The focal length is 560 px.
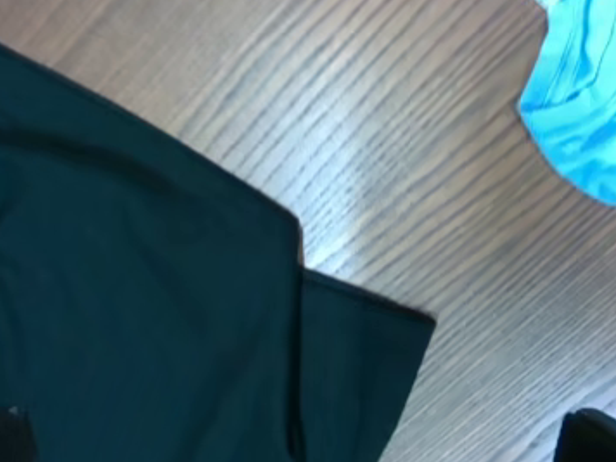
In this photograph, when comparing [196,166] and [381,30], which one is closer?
[381,30]

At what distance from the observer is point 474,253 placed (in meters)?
0.331

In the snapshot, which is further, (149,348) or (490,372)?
(149,348)

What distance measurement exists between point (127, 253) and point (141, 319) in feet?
0.146

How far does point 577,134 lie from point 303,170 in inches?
6.09

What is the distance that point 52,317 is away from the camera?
0.379 meters

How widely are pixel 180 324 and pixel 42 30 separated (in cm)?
21.2

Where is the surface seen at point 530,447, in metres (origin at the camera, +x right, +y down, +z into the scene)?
(0.133, 0.130, 0.339)

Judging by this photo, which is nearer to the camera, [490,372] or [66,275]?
[490,372]

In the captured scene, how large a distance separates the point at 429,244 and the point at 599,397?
0.132 m

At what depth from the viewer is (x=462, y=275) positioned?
334 millimetres

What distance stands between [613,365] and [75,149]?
1.168 feet

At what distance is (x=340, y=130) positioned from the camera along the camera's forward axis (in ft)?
1.103

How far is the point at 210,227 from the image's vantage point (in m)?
0.354

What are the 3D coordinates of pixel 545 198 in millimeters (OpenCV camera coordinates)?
(135, -19, 322)

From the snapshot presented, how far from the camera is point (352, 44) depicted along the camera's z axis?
1.080ft

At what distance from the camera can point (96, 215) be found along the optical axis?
14.40 inches

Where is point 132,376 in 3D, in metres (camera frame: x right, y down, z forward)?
(-0.118, 0.098, 0.373)

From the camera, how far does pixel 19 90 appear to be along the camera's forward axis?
0.366 m

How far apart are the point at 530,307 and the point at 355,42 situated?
185 millimetres

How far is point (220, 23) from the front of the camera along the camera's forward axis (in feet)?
1.117
